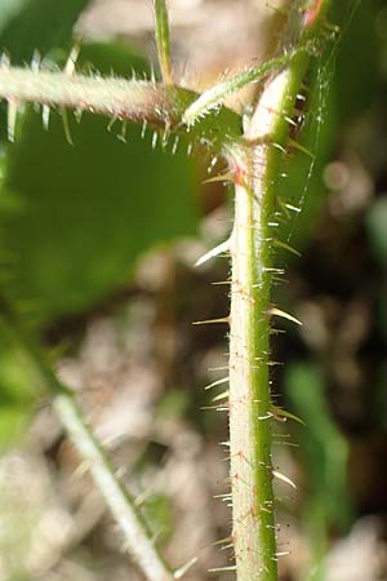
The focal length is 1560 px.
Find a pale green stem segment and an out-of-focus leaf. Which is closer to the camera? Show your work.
Pale green stem segment: pixel (232, 87), depth ≈ 15.8 cm
Out-of-focus leaf: pixel (320, 440), depth ≈ 25.7 cm
Depths: 15.8 < 25.7
Closer to the camera: pale green stem segment
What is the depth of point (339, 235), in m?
0.304
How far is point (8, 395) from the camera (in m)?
0.256
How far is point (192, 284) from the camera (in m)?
0.303
